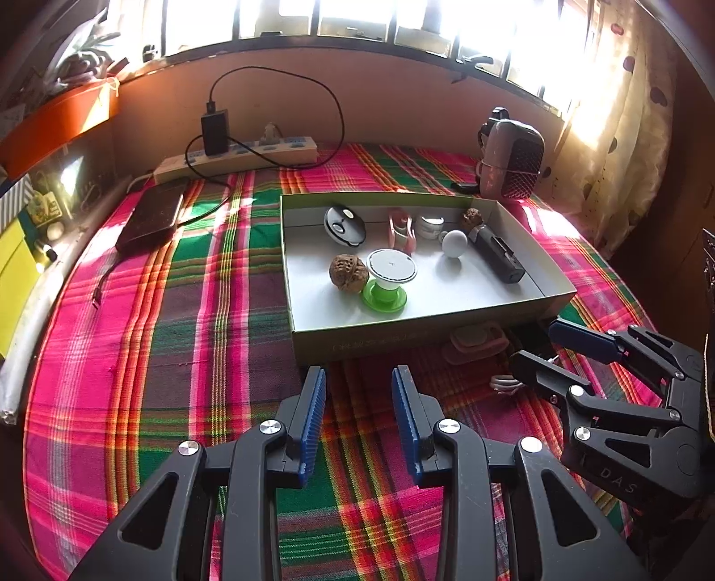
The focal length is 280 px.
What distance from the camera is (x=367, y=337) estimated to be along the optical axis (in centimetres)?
14.7

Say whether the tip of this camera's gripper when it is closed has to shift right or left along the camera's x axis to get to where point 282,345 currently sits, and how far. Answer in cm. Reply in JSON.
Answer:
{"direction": "left", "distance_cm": 4.7}

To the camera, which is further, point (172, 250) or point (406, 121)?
point (406, 121)

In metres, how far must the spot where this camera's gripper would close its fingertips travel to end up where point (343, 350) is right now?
0.025

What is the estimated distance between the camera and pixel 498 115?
302 millimetres

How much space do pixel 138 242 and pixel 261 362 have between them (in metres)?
0.195

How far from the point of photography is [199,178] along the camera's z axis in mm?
321

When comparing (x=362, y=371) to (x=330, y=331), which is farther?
(x=362, y=371)

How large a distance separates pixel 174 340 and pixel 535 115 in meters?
0.820

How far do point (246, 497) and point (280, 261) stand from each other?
0.617ft

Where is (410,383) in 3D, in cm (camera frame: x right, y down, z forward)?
(2.1, 3.1, 10.3)

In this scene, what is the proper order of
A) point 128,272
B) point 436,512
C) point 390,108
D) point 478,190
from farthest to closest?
point 390,108 → point 478,190 → point 128,272 → point 436,512

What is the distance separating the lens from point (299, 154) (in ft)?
1.159

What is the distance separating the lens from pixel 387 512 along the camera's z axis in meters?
0.108

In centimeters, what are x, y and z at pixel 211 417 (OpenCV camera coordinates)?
(-8.3, 6.4, 13.0)

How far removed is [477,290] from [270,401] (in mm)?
183

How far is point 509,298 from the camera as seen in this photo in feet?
0.720

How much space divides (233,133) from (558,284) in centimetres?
54.0

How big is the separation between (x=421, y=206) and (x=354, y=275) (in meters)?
0.130

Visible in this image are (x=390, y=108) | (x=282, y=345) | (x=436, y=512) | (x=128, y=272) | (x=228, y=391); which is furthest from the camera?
(x=390, y=108)

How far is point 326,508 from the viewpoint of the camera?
10.7 centimetres

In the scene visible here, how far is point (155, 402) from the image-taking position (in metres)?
0.127

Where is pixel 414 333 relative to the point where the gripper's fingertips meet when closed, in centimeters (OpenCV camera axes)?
(3.3, -1.7, 2.7)

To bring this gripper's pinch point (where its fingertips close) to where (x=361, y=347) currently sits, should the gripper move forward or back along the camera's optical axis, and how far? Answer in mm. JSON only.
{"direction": "forward", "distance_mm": 24}

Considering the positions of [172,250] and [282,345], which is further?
[172,250]

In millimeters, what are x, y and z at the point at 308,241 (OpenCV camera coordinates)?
(-43, -54, 234)

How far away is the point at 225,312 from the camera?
17.8 cm
